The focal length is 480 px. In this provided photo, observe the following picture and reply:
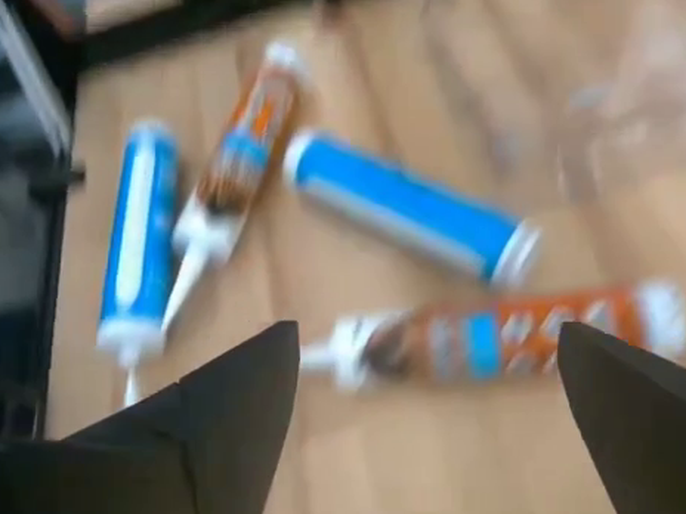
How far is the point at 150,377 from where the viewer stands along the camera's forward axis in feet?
1.291

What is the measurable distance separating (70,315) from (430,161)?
0.347m

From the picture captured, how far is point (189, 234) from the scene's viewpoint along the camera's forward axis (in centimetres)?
40.1

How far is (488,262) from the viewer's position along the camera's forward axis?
32.7 centimetres

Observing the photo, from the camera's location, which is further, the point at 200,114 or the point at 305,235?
the point at 200,114

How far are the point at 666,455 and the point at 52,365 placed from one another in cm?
46.1

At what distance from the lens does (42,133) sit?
1.871 ft

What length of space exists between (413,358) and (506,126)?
0.245 metres

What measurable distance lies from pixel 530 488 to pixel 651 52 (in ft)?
1.326

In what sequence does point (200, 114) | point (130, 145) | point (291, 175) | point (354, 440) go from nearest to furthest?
point (354, 440) < point (291, 175) < point (130, 145) < point (200, 114)

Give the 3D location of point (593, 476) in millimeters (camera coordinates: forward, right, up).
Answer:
(282, 156, -137)

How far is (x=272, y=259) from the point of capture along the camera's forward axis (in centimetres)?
41.9

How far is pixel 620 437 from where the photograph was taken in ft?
0.258

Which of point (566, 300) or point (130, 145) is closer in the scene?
point (566, 300)

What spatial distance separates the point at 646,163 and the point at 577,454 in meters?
0.242

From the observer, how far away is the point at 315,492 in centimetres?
32.1

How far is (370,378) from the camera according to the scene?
12.36 inches

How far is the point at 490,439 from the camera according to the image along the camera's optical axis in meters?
0.307

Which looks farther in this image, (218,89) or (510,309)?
(218,89)

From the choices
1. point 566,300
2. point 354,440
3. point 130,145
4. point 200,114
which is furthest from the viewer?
point 200,114

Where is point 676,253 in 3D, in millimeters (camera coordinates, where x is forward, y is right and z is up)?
(332, 248, 3)

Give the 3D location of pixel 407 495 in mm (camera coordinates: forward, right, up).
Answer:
(305, 42, -154)

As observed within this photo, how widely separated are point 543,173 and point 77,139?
498mm
